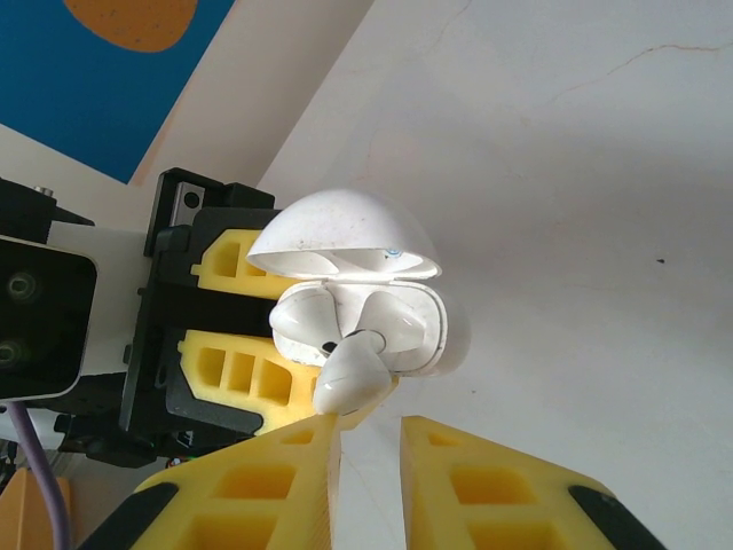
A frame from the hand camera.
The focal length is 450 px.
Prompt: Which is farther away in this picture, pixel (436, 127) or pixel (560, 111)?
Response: pixel (436, 127)

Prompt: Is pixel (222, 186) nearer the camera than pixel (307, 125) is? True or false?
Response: true

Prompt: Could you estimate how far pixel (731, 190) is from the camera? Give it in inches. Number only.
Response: 9.1

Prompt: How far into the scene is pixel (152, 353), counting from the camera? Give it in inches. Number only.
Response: 5.8

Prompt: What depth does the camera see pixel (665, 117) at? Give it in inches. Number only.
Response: 10.5

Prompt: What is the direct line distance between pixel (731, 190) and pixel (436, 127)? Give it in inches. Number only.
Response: 9.2

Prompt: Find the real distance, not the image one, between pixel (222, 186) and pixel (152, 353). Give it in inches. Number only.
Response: 2.7

